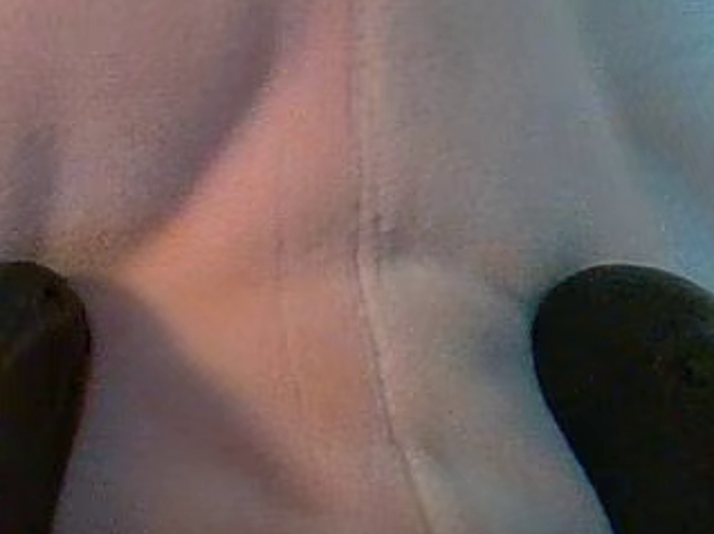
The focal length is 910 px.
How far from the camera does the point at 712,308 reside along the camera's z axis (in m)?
0.09

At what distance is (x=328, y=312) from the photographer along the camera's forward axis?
9.4 centimetres

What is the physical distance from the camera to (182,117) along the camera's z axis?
3.62 inches

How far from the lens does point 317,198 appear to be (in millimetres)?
93

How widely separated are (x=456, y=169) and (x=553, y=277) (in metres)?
0.02

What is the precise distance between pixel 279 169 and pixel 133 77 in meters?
0.02

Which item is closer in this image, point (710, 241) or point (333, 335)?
point (333, 335)

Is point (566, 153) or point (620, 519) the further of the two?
point (566, 153)

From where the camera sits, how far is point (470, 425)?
0.301 ft

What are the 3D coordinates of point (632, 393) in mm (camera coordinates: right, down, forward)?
(24, 11, 85)

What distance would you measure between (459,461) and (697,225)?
0.180 ft

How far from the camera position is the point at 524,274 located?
0.10m

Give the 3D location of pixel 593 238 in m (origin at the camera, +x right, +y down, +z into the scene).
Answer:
(0.026, -0.003, 0.109)

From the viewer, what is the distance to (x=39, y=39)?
88 millimetres

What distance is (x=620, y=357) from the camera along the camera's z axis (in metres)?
0.09

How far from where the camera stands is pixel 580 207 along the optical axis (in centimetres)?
10.9

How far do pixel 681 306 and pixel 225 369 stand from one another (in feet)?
0.14

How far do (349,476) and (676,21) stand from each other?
0.09 metres

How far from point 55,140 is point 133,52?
1.2 centimetres

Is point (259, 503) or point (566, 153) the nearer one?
point (259, 503)

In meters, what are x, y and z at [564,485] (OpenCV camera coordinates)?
(0.019, 0.021, 0.091)
